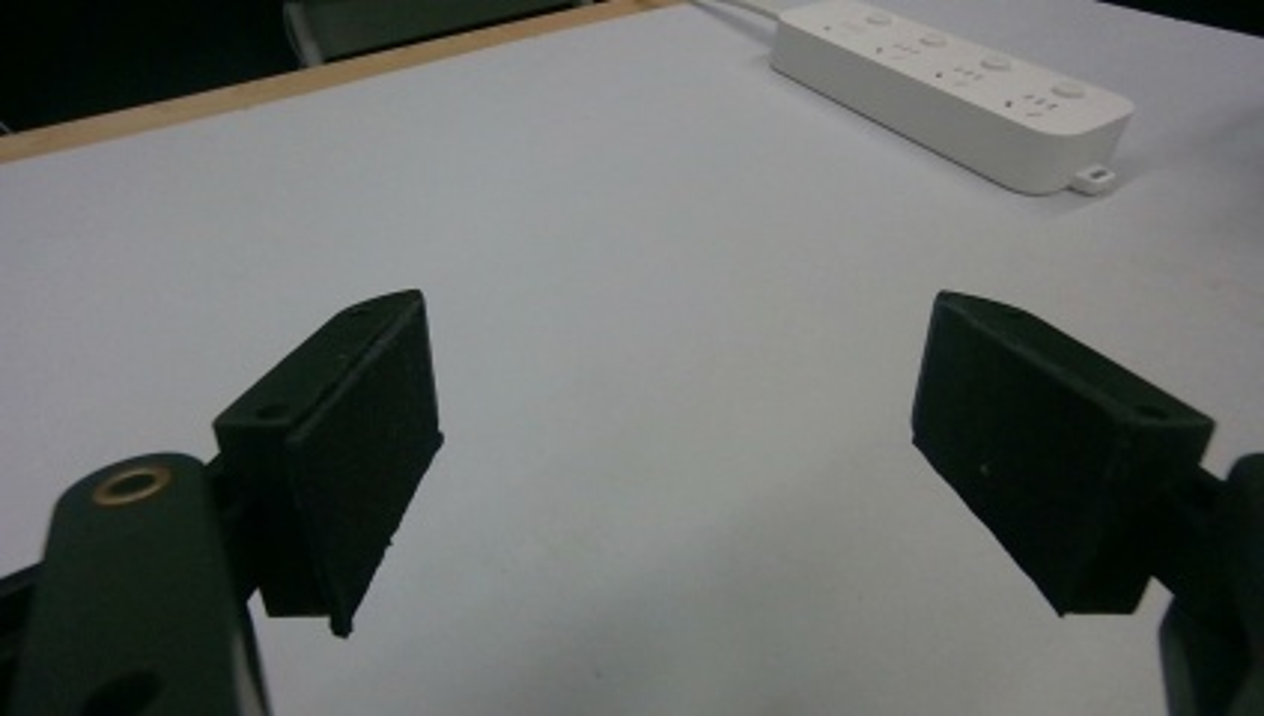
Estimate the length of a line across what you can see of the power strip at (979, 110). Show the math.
Actual span ≈ 20.3 cm
Edge pixels: (774, 37), (1108, 157)
Span in the image = √((1108 - 774)² + (157 - 37)²) = 355 px
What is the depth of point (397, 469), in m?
0.092
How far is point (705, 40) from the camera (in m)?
0.480
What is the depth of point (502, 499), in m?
0.198
